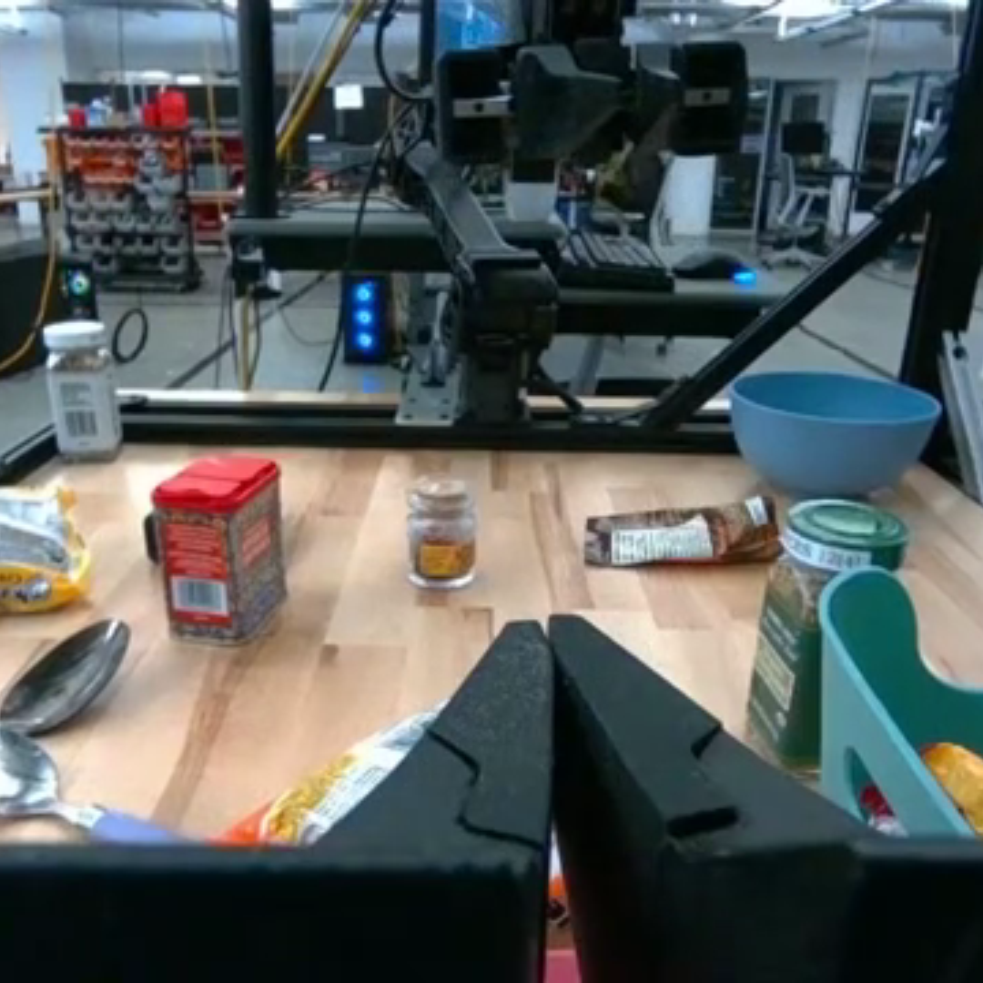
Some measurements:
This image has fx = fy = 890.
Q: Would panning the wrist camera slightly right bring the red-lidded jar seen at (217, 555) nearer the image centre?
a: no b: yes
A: a
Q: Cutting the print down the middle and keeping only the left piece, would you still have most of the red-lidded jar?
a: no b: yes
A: b
